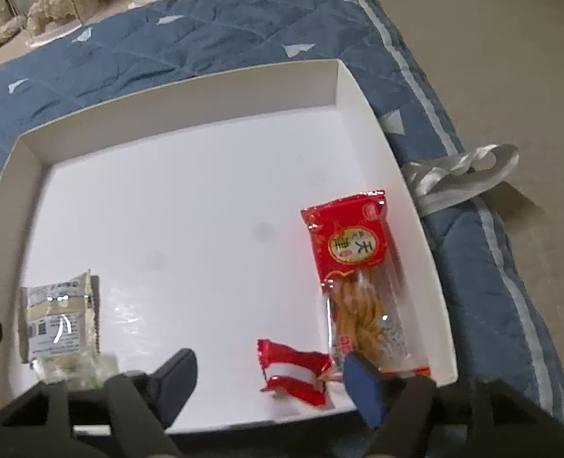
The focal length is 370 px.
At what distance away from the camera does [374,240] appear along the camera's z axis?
22.1 centimetres

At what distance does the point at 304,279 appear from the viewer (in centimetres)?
24.4

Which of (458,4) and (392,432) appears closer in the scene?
(392,432)

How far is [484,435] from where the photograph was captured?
0.184 ft

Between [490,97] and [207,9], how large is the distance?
403 millimetres

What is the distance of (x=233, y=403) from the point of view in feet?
0.66

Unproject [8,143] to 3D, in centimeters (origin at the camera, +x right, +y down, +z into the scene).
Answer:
(-35.3, -12.5, 37.9)

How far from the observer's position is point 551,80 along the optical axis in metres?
0.39

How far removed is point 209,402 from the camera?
0.666 ft

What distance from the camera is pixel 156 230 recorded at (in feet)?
0.90

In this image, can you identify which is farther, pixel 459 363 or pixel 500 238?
pixel 500 238

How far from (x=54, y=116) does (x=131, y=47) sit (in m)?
0.15

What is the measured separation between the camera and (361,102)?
273mm

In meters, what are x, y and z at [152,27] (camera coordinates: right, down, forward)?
(-0.185, -0.304, 0.465)

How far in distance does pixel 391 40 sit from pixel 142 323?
419 millimetres

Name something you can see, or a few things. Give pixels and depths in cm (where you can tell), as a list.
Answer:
- small red-and-white wrapper (298, 371): 19.7 cm
- white tray (191, 99): 31.7 cm
- pale labelled packet (59, 314): 23.0 cm
- white ribbon (461, 174): 25.7 cm
- clear green-dotted pouch (77, 366)

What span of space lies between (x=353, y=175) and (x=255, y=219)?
0.286 feet

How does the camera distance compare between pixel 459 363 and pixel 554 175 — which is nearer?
pixel 459 363
